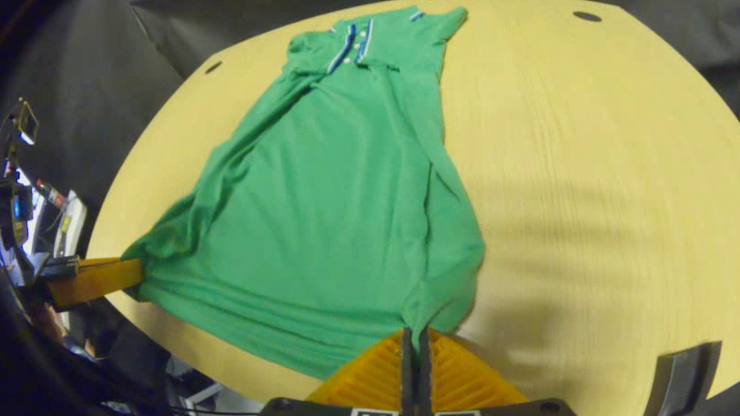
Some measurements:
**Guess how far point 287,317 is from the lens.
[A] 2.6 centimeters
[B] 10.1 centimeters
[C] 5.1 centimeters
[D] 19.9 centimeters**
[D]

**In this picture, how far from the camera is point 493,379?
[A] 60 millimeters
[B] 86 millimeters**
[B]

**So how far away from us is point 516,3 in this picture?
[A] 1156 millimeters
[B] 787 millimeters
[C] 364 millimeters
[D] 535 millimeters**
[C]

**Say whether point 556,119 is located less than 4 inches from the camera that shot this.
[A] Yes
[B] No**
[B]

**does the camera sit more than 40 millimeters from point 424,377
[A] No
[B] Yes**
[B]

